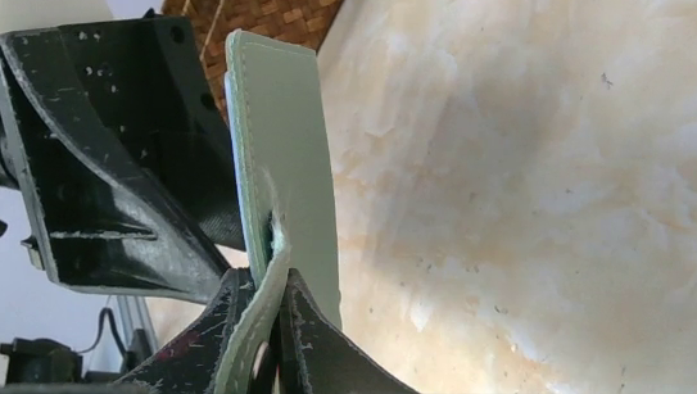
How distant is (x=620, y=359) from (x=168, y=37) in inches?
8.13

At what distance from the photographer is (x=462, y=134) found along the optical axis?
25.9cm

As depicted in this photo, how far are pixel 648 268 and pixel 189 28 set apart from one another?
200 millimetres

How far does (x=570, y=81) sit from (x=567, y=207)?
0.048 meters

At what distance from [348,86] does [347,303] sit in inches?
5.34

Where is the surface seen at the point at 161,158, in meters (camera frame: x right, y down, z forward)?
(-0.084, -0.017, 0.240)

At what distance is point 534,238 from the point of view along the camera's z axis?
0.216m

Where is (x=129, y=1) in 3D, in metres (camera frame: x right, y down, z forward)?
(-0.276, -0.246, 0.671)

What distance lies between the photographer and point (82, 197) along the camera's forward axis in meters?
0.206

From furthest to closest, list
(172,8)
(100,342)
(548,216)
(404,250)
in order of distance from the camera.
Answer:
1. (100,342)
2. (172,8)
3. (404,250)
4. (548,216)

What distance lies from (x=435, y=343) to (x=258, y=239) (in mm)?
141

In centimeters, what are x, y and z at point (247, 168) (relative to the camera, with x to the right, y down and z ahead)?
(-2.4, -0.7, 13.1)

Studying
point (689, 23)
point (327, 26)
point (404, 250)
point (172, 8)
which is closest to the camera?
point (689, 23)

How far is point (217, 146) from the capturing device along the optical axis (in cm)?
22.5

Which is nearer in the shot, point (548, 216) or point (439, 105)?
point (548, 216)

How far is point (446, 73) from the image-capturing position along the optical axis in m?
0.277

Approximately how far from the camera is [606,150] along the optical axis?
200 millimetres

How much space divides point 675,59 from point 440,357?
0.140 metres

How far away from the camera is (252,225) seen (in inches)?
5.13

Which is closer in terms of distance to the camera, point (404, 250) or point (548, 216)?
point (548, 216)

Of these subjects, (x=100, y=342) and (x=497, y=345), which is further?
(x=100, y=342)

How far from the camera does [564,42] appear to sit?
8.80 inches

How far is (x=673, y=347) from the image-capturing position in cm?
17.0
